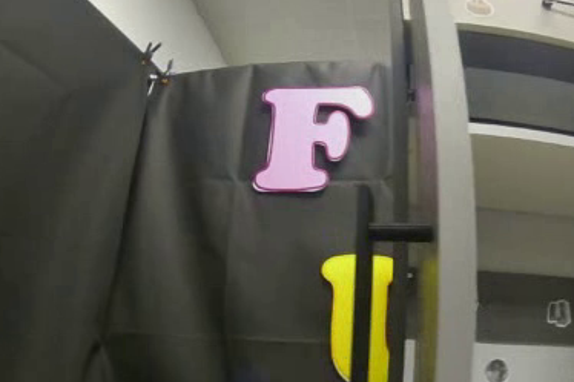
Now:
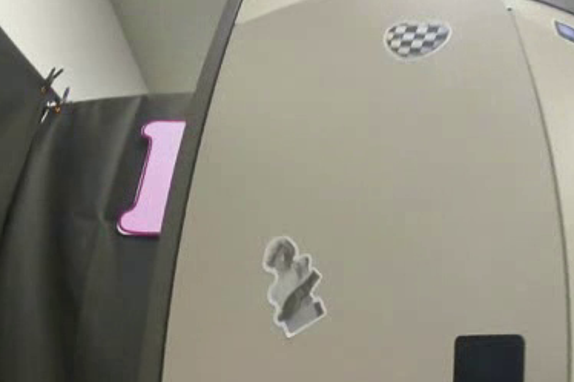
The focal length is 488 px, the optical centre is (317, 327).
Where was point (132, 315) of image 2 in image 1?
[276, 266]
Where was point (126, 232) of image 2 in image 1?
[264, 189]
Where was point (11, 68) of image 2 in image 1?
[111, 44]
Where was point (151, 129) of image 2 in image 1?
[271, 96]
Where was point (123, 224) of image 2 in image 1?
[259, 183]
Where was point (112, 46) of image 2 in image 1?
[188, 20]
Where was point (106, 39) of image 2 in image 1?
[182, 13]
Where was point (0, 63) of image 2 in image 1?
[100, 40]
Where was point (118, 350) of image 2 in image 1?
[265, 299]
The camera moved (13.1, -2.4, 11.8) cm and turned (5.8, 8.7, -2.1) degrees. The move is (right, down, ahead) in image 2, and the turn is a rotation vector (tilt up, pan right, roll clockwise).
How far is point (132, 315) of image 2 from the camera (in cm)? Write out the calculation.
Same point in image 1: (276, 266)
Lens distortion: too large to triangulate
Depth by eye ≈ 98.2 cm
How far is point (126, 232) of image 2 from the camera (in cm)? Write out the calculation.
Same point in image 1: (264, 189)
Lens distortion: too large to triangulate
Depth by eye ≈ 103.8 cm
